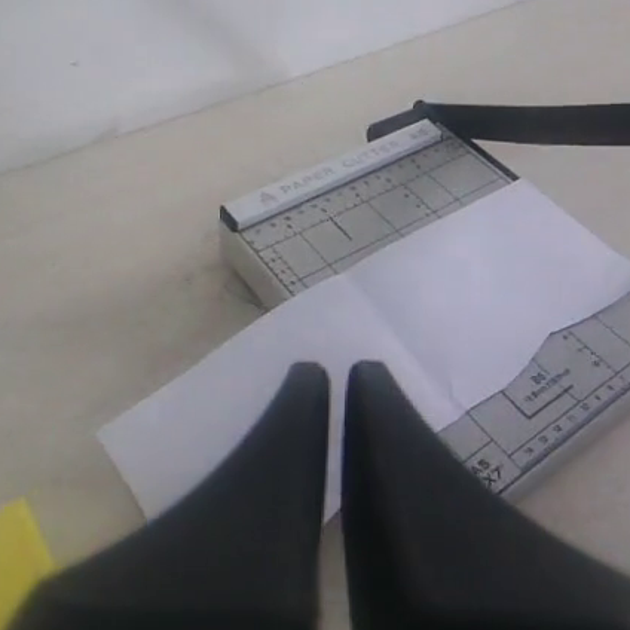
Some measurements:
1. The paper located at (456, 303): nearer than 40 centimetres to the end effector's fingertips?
yes
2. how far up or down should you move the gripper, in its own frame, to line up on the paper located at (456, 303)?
down 9.6 centimetres
